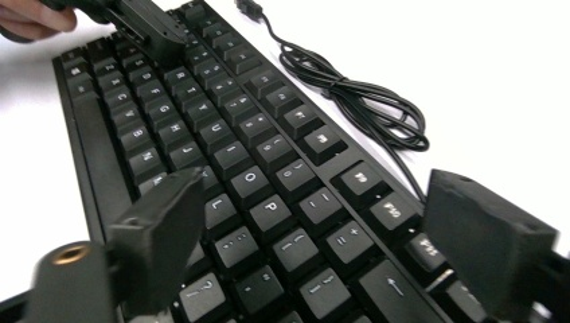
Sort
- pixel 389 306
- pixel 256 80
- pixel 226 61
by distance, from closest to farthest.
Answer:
1. pixel 389 306
2. pixel 256 80
3. pixel 226 61

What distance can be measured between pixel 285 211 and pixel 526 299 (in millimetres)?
80

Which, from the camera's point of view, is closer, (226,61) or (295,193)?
(295,193)

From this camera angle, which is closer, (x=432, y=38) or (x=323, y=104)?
(x=323, y=104)

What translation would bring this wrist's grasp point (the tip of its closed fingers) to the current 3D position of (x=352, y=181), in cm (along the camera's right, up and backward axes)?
(2.1, -0.2, -1.5)

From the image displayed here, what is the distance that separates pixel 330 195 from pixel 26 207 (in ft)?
0.537

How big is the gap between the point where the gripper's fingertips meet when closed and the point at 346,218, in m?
0.026

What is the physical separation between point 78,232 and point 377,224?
144 millimetres

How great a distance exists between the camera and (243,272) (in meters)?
0.113

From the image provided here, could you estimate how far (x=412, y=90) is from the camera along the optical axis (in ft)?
0.622

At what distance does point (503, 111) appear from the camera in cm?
17.2

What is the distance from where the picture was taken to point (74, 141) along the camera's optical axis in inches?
6.61

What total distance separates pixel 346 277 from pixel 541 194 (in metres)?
0.106

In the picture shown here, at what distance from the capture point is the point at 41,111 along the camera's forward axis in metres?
0.206

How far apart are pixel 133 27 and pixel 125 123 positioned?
0.190 feet

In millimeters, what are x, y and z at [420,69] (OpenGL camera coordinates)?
(94, 64, -202)

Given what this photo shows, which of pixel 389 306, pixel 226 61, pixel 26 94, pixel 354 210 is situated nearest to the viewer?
pixel 389 306

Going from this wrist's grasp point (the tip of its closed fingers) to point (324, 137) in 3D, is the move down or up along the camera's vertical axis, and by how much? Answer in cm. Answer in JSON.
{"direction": "up", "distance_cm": 1.8}

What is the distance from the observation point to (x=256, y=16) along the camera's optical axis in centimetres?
25.2

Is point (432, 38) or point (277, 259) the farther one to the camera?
point (432, 38)

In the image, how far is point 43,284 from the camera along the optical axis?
0.164ft

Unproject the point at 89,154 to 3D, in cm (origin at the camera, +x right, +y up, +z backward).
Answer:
(-10.6, 0.4, -15.8)

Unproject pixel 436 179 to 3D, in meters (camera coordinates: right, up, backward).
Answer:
(0.044, -0.005, -0.084)

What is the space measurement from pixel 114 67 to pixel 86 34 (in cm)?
10.3

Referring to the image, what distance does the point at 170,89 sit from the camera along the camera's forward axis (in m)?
0.184

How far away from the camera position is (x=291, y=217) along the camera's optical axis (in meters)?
0.122

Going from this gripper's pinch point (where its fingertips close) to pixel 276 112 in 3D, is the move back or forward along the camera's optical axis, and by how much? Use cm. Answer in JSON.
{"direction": "forward", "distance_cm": 4.7}
